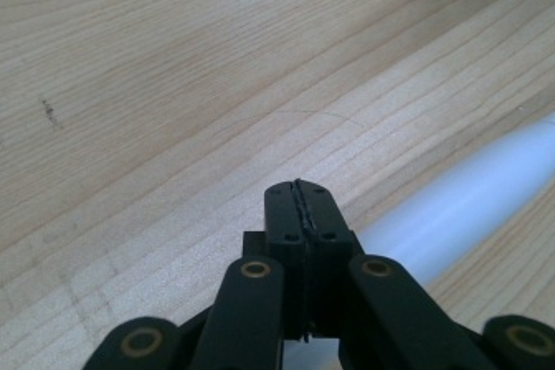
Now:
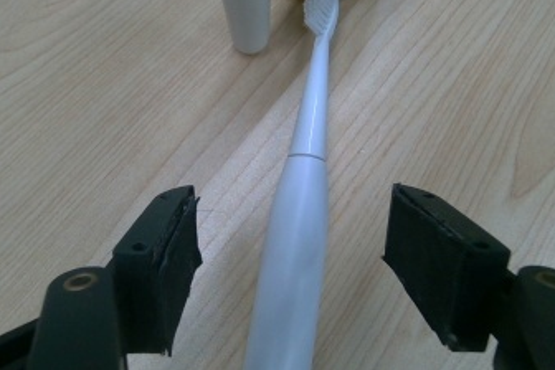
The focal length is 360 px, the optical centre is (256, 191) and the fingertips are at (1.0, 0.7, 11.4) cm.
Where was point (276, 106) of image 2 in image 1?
[436, 43]
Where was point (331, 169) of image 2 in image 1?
[485, 116]
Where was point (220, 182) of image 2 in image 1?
[362, 95]
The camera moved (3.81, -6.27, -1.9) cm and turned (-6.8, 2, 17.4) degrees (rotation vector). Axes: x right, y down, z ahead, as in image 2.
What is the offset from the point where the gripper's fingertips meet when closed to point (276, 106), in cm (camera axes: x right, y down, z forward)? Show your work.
Match in image 1: (436, 43)
Lens distortion: small
Without the rotation = (436, 43) rotated by (6.8, -2, -17.4) degrees = (371, -56)
Parallax in y = -56 - 106 = -162 px
Pixels from centre = -56 - 191 = -247 px
Depth = (focal length * move down - pixels from centre * move ahead) / parallax = (360 * (-6.27) - (-247) * (-1.9)) / (-162) = (-2257.2 - 469.3) / (-162) = -2726.5 / (-162) = 16.8 cm
Right of the camera = (x - centre x) * depth / focal length = (276 - 256) * 16.8 / 360 = 0.9 cm
Down from the camera = (y - centre y) * depth / focal length = (106 - 191) * 16.8 / 360 = -4.0 cm
Offset = (right, down, depth) - fingertips = (0.9, -4.0, 16.8) - (1.0, 0.7, 11.4) = (-0.1, -4.7, 5.4) cm
Between the fingers? no
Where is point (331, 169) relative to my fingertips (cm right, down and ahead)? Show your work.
Match in image 1: (485, 116)
Lens distortion: small
Without the rotation = (485, 116) rotated by (6.8, -2, -17.4) degrees = (437, 7)
Parallax in y = 7 - 169 = -162 px
Pixels from centre = 7 - 191 = -184 px
Depth = (focal length * move down - pixels from centre * move ahead) / parallax = (360 * (-6.27) - (-184) * (-1.9)) / (-162) = (-2257.2 - 349.6) / (-162) = -2606.8 / (-162) = 16.1 cm
Right of the camera = (x - centre x) * depth / focal length = (331 - 256) * 16.1 / 360 = 3.4 cm
Down from the camera = (y - centre y) * depth / focal length = (169 - 191) * 16.1 / 360 = -1.0 cm
Offset = (right, down, depth) - fingertips = (3.4, -1.0, 16.1) - (1.0, 0.7, 11.4) = (2.4, -1.7, 4.7) cm
Between the fingers? no
